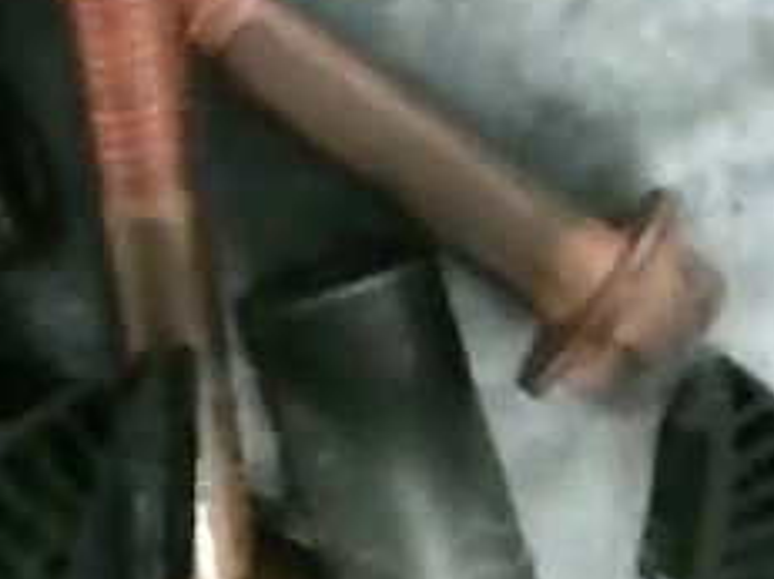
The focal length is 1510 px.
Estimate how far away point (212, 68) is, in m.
0.13
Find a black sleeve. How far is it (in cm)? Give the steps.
Position in the image: (393, 460)
Edges: (286, 508), (494, 442)
Span in pixels = √((494 - 286)² + (508 - 442)²) = 218 px
Physical span ≈ 1.9 cm
Depth = focal length × physical span / span in pixels = 1510 × 1.9 / 218 = 13.2 cm
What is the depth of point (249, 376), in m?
0.14
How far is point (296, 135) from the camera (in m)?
0.13
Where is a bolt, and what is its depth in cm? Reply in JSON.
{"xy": [142, 209], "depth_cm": 12.6}
